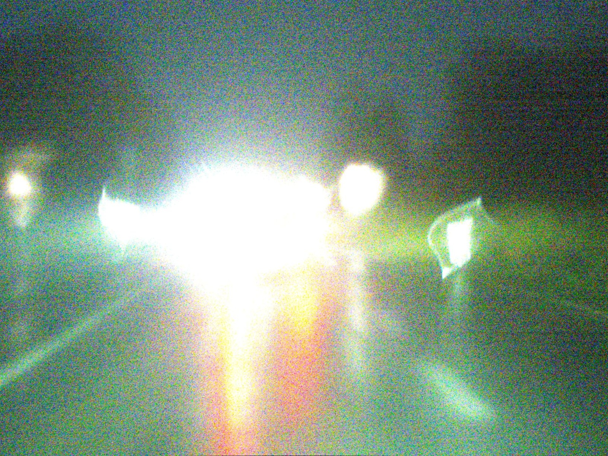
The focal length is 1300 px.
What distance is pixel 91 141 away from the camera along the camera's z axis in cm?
5450

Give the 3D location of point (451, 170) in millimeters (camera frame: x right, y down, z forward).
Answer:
(6119, -2384, 54201)

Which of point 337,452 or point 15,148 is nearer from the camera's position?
point 337,452

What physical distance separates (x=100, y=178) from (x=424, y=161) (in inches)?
537

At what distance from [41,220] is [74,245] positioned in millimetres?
1725

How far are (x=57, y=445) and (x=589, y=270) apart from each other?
84.3 ft

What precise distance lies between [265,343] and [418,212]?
30.8 metres

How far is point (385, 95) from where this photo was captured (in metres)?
54.2

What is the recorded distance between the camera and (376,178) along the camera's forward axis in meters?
54.5

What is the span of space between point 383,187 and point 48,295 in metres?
14.8

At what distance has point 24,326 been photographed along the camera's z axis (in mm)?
54072

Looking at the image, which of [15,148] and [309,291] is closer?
[309,291]

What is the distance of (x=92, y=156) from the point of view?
5456 cm

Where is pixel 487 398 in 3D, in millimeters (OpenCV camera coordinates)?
(1408, 1300, 10041)

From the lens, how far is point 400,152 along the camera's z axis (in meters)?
54.3

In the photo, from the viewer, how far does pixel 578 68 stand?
3624 cm

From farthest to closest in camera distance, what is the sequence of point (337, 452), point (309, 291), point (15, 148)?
point (15, 148) → point (309, 291) → point (337, 452)

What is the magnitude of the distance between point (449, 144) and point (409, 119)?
198 cm

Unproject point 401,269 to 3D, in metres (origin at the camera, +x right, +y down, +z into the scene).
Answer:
(4.04, 1.74, 54.30)

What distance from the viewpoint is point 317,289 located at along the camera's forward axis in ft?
80.4

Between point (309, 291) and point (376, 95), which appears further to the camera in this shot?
point (376, 95)

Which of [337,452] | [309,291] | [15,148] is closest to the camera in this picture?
[337,452]

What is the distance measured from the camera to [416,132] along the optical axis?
54116mm
